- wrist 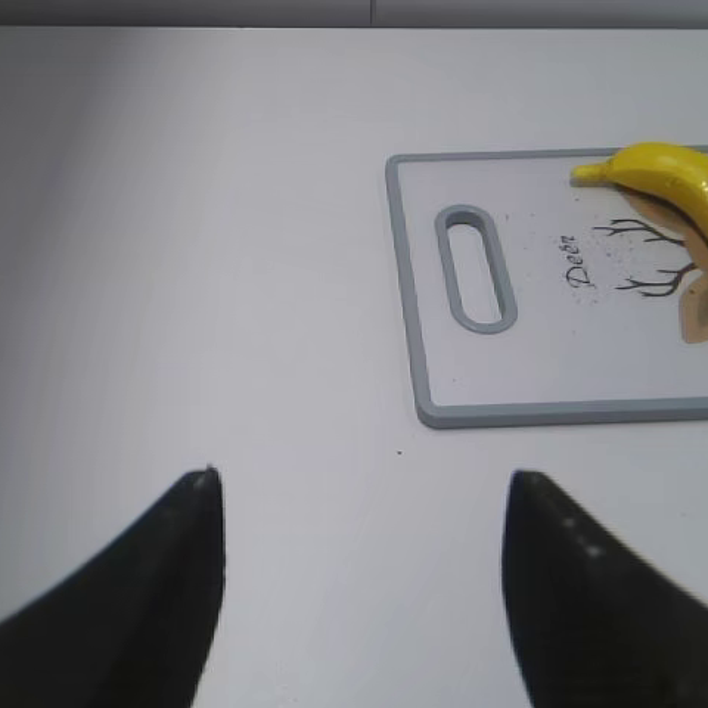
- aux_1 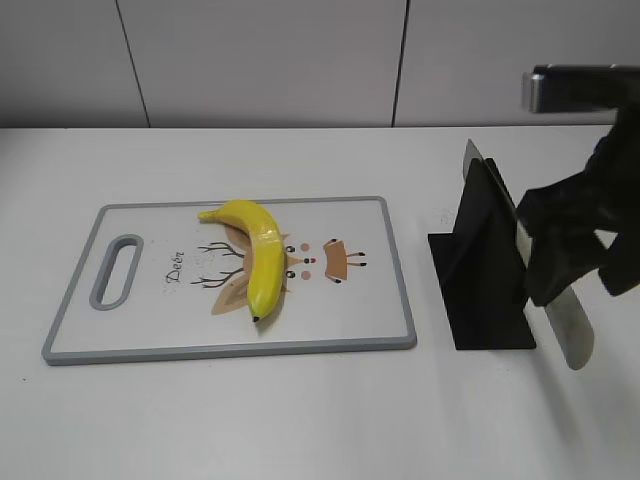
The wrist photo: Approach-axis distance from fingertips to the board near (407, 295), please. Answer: About 32.2 centimeters.
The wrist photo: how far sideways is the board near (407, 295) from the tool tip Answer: 3.1 centimeters to the right.
